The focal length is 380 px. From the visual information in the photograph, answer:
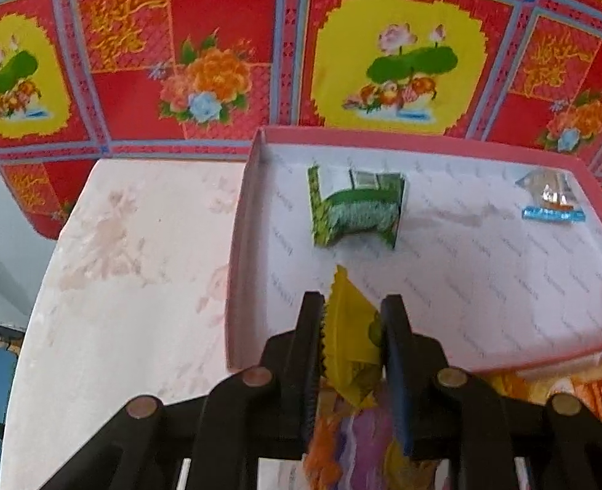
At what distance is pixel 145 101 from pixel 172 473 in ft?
0.790

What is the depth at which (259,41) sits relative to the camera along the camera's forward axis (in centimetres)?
20.6

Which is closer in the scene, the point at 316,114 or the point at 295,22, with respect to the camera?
the point at 295,22

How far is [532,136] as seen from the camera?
10.11 inches

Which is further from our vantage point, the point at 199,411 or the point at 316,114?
the point at 316,114

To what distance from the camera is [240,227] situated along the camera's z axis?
215 mm

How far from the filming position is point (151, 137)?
0.869 ft

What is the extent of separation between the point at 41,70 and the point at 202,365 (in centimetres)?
23.2

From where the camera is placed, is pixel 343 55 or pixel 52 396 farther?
pixel 343 55

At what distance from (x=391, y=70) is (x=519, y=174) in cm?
15.2

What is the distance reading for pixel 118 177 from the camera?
26.3 cm

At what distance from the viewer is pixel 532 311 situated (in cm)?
21.0

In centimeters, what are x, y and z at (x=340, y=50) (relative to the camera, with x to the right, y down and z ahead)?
(2.2, -12.0, 21.2)

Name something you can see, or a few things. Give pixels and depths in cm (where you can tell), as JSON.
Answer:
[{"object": "small blue-edged clear packet", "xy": [549, 196]}, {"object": "pale marbled table", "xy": [130, 280], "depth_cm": 21.3}, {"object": "pink-rimmed box lid", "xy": [241, 230], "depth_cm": 21.4}, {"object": "yellow snack packet", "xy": [349, 341], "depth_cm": 9.6}, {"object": "purple-orange packet", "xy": [358, 458], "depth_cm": 14.7}, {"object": "green packet", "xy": [358, 206], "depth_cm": 21.7}]

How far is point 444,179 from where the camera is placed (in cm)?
27.8

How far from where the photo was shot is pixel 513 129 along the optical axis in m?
0.254

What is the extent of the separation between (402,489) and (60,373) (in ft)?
0.603

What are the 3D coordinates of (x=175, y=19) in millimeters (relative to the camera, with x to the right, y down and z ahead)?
(-81, -133, 190)
